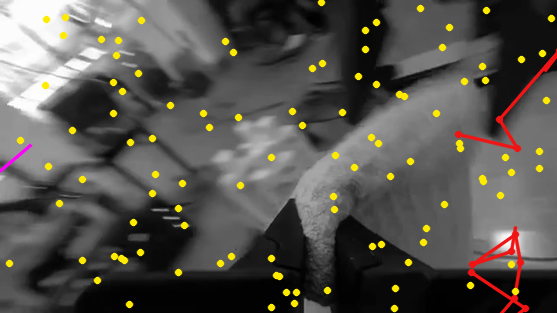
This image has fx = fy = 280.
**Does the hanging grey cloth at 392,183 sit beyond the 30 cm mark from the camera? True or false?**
false

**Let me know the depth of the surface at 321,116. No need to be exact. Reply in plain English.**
Approximately 53 cm.

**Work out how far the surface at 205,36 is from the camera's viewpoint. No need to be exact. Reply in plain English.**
Maybe 448 cm.

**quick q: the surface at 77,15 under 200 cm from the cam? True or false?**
false

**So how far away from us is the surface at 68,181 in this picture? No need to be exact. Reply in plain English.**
Depth: 255 cm.

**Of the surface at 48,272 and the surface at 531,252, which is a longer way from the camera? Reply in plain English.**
The farther one is the surface at 48,272.

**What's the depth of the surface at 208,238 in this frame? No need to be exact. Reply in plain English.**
Approximately 229 cm.

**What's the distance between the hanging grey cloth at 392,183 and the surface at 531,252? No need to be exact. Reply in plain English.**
My estimate is 28 cm.

